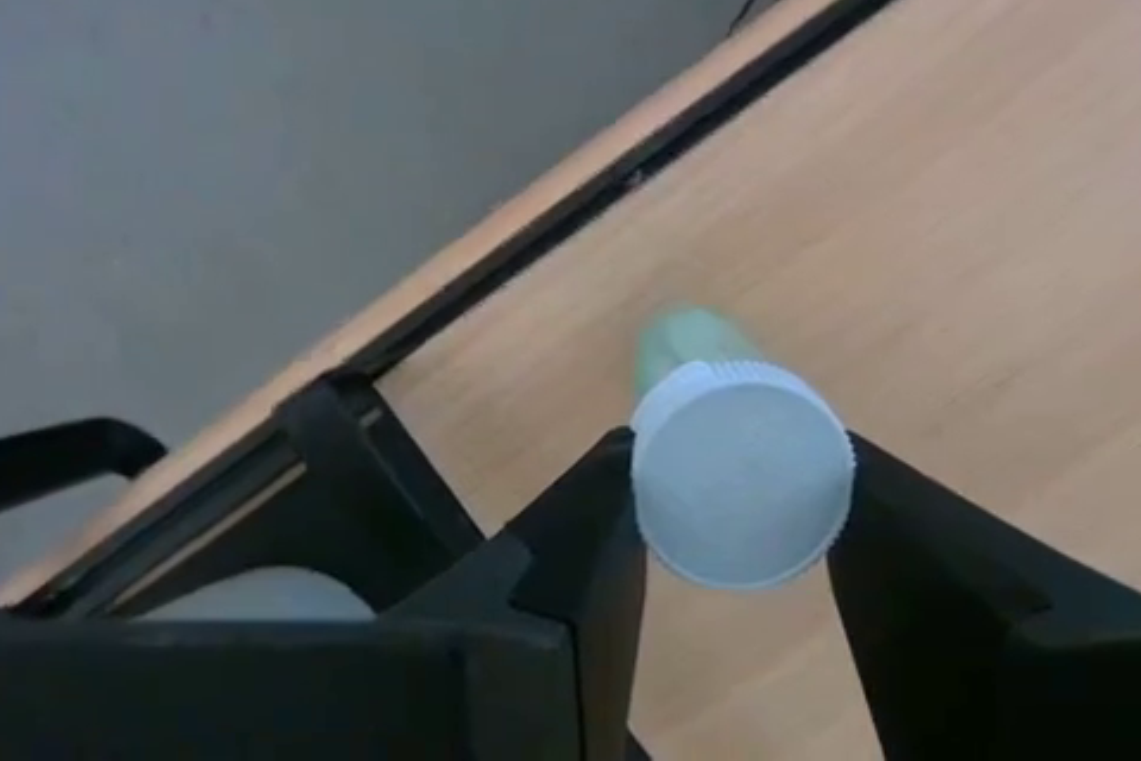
(1) Tell me if the white cap would slide into a 0.061 meters opening without touching the sides.
Solution: Yep.
